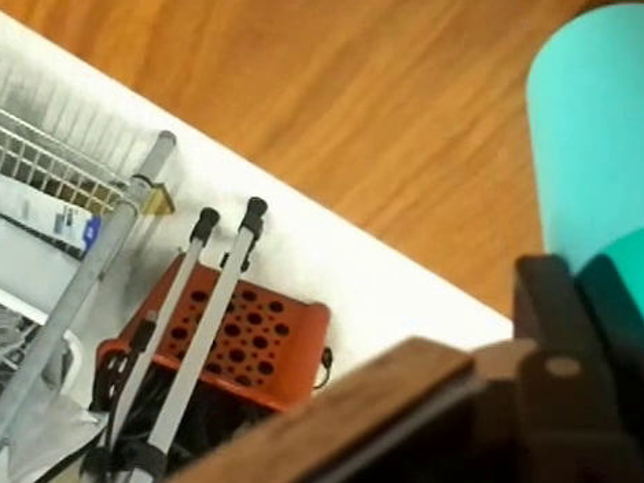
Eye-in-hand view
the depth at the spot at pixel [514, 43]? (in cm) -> 22.2 centimeters
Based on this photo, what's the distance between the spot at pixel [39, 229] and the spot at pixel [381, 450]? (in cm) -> 127.4 centimeters
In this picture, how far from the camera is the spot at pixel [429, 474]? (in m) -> 0.115 meters
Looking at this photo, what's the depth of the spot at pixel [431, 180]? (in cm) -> 25.9 centimeters
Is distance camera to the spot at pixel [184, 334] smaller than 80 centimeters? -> no
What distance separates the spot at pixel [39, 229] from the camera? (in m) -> 1.327 meters
